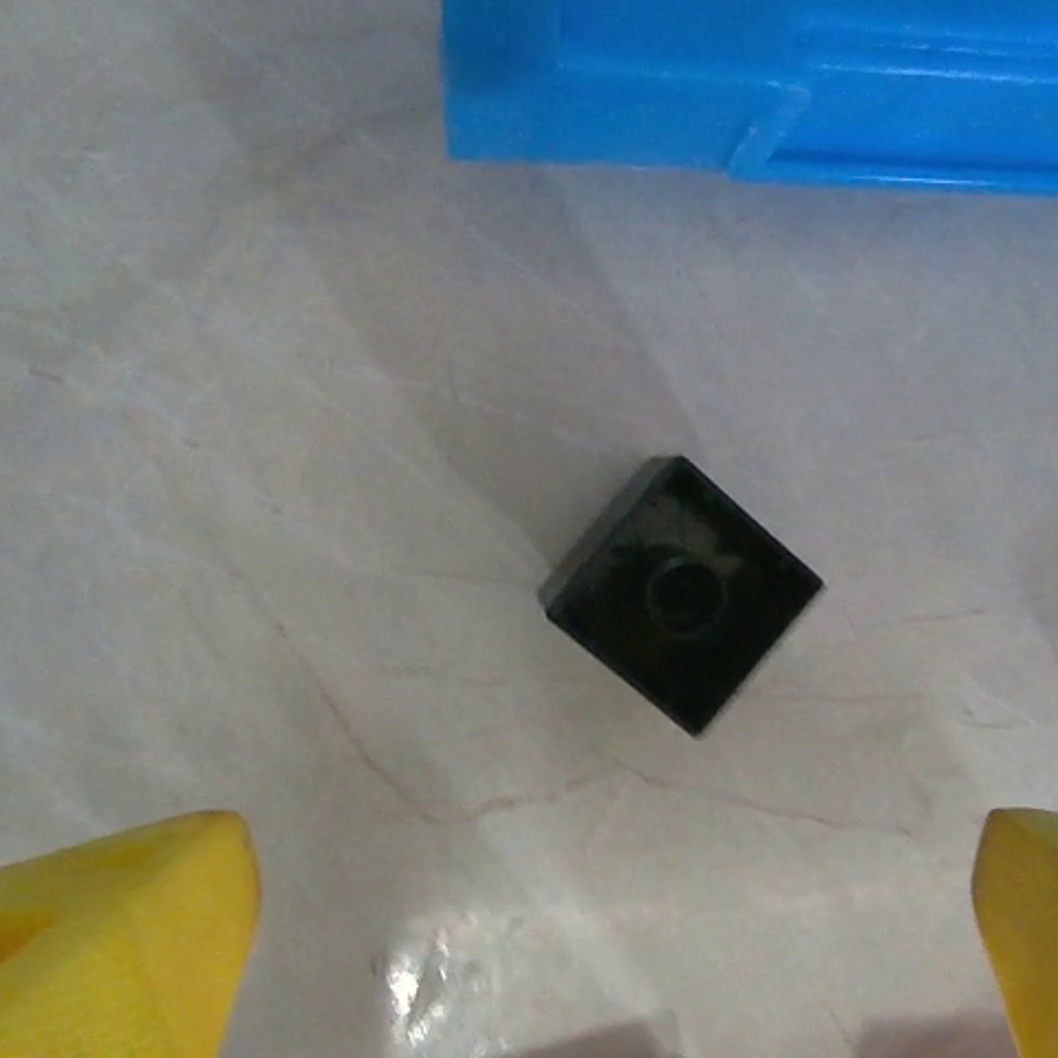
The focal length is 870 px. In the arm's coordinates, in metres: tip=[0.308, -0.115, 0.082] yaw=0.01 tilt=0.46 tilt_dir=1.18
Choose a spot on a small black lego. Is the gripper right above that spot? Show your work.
Small black lego: pixel (675, 589)
Spot straight below the gripper: (545, 720)
Error right in the image ≈ 0.017 m
Error up in the image ≈ 0.025 m
Image right, in the arm's axes = (cos(yaw), sin(yaw)) = (cos(0.01), sin(0.01)) = (1.000, 0.010)
Image up, in the arm's axes = (-sin(yaw), cos(yaw)) = (-0.010, 1.000)
Move = error right × image right + error up × image up = 0.017 × (1.000, 0.010) + 0.025 × (-0.010, 1.000) = (0.017, 0.025) m
Target = tip + move = (0.308, -0.115) + (0.017, 0.025) = (0.325, -0.090) m
Length of the move = √(0.017² + 0.025²) = 0.030 m
Lined up (within 0.02 m)? 0.030 ≥ 0.02, so no
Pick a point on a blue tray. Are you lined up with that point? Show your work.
Blue tray: pixel (1048, 98)
Spot straight below the gripper: (545, 720)
Error right in the image ≈ 0.060 m
Error up in the image ≈ 0.090 m
Image right, in the arm's axes = (cos(yaw), sin(yaw)) = (cos(0.01), sin(0.01)) = (1.000, 0.010)
Image up, in the arm's axes = (-sin(yaw), cos(yaw)) = (-0.010, 1.000)
Move = error right × image right + error up × image up = 0.060 × (1.000, 0.010) + 0.090 × (-0.010, 1.000) = (0.059, 0.091) m
Target = tip + move = (0.308, -0.115) + (0.059, 0.091) = (0.367, -0.024) m
Length of the move = √(0.059² + 0.091²) = 0.108 m
Lined up (within 0.02 m)? 0.108 ≥ 0.02, so no
